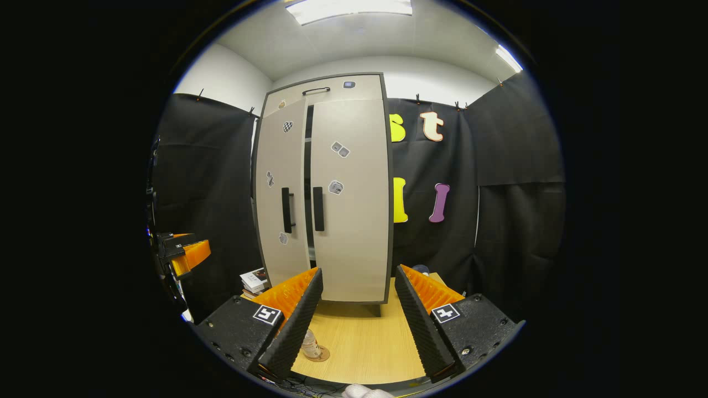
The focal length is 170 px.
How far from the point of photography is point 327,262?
498mm

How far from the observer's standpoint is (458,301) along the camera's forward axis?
0.229 feet

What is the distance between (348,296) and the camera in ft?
1.715

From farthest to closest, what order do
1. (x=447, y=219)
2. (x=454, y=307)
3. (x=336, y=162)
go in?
1. (x=447, y=219)
2. (x=336, y=162)
3. (x=454, y=307)

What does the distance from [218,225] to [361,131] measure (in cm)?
91.4

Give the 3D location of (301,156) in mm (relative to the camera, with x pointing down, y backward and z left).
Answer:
(-192, -461, 159)

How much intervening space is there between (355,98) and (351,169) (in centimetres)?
30.3

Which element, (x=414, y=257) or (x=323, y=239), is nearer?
(x=323, y=239)

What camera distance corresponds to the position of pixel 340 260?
0.497 metres

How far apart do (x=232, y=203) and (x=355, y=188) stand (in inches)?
29.82

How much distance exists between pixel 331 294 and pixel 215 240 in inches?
29.80

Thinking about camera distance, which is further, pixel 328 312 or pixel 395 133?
pixel 395 133

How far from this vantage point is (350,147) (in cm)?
44.1

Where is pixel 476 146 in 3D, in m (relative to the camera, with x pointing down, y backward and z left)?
(-0.536, -0.845, -0.880)

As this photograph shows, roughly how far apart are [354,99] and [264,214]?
1.797ft

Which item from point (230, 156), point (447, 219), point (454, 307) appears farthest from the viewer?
point (447, 219)

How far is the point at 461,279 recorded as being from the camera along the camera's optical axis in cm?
98.2

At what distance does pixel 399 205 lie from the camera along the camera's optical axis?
3.222ft

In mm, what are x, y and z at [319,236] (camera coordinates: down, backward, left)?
(80, -483, 101)

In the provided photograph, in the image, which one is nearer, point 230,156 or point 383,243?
point 383,243

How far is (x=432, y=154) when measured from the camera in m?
0.922

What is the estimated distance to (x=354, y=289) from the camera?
0.517 meters

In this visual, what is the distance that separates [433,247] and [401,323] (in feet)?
2.174
